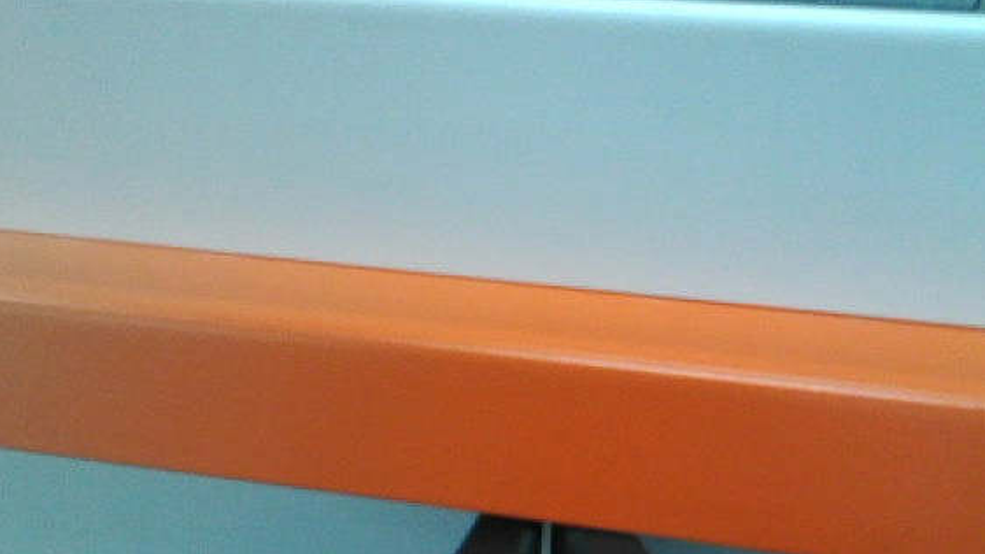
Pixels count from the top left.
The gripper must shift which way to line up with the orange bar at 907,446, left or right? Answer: right
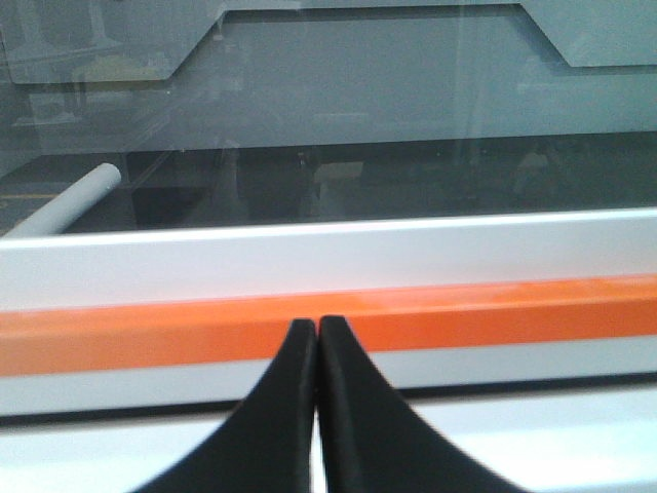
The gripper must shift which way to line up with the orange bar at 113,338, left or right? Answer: left
